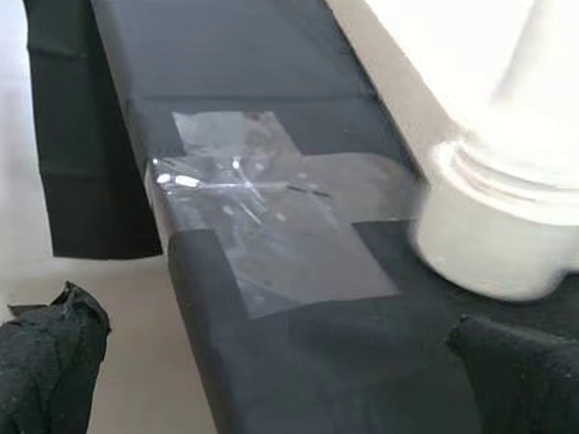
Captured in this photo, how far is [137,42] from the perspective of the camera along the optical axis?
0.403 m

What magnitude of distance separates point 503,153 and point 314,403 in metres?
0.117

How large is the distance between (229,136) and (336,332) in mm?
146

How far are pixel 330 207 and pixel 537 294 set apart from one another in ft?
0.310

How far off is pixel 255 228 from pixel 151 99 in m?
0.134

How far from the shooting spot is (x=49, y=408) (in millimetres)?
72

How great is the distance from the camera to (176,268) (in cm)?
22.5

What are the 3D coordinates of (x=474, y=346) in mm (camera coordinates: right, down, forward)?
(32, 23, 100)

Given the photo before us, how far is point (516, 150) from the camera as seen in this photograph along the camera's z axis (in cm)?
21.8

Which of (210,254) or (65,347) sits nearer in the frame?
(65,347)

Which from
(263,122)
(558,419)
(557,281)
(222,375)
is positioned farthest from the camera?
(263,122)

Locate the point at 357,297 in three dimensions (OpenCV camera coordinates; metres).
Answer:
(0.026, 0.031, 0.220)

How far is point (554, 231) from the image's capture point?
212mm

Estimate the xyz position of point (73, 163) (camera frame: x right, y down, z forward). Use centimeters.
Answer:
(-33.1, -8.1, 86.0)

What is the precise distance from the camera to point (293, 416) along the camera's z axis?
0.170 metres

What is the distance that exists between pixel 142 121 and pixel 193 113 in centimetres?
3.1

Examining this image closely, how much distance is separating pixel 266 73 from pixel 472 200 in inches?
8.42

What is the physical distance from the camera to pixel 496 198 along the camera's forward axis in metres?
0.217

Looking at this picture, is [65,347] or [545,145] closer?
[65,347]

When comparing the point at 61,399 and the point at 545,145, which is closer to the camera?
the point at 61,399

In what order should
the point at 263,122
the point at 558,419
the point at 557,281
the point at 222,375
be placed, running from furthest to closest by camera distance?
the point at 263,122, the point at 557,281, the point at 222,375, the point at 558,419

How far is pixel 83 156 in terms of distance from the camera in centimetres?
85.5

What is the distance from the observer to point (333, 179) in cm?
29.1
